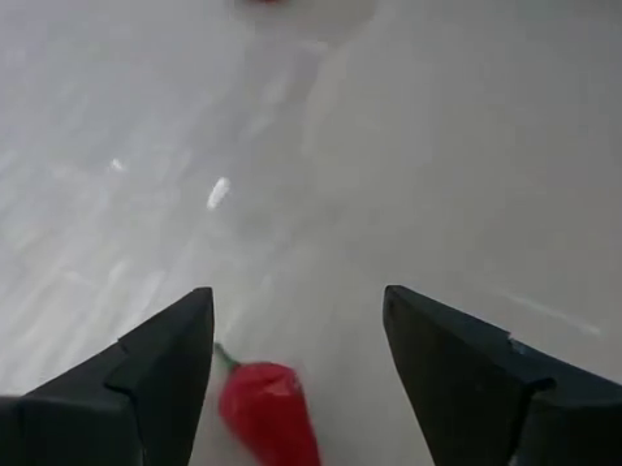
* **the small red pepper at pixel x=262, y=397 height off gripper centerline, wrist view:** down: 3 centimetres
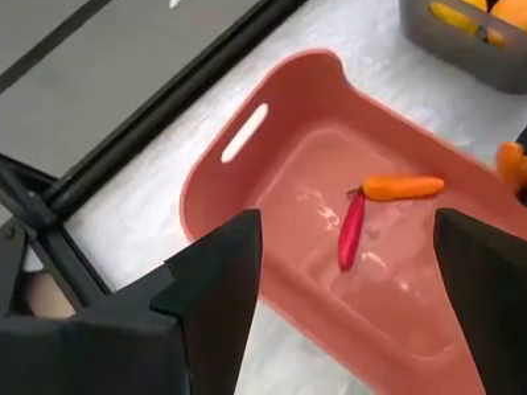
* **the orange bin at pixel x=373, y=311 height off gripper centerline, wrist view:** down: 14 centimetres
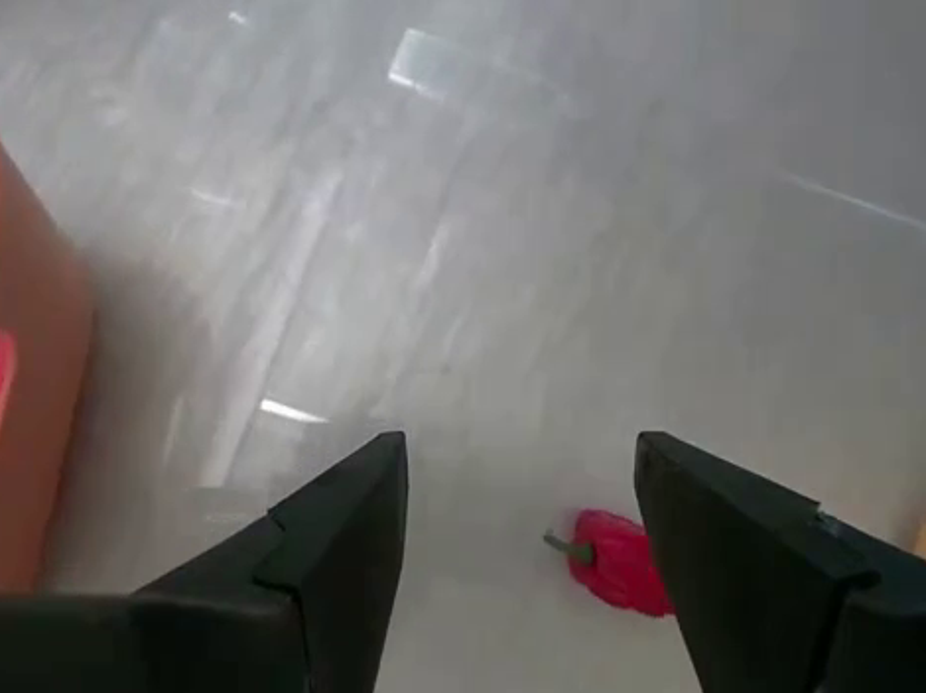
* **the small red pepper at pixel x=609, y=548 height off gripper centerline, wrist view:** down: 5 centimetres
